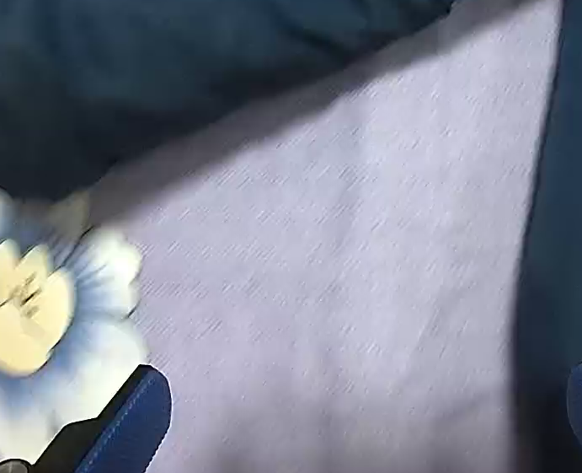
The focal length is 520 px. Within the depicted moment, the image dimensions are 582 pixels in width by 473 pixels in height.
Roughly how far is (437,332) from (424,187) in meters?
0.06

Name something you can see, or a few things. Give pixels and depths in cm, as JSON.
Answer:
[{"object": "lilac flowered sheet", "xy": [329, 325], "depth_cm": 21.1}]

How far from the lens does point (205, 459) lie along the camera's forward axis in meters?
0.21

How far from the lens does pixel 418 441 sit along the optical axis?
190mm

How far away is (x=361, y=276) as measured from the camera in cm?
21.1

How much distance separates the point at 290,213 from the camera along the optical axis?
0.737 ft

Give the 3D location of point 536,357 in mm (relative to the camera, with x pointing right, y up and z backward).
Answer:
(92, -47, -177)

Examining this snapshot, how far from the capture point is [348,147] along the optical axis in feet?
0.73

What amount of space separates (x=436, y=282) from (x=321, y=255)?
49 mm

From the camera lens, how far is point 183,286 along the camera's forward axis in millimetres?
232

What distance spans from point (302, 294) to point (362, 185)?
2.07 inches

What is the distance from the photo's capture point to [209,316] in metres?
0.23

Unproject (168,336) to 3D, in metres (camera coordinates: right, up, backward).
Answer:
(-0.057, -0.045, -0.229)

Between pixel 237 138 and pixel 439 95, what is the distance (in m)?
0.09

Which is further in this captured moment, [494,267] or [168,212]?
[168,212]

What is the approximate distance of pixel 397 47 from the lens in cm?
22.1

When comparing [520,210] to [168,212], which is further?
[168,212]
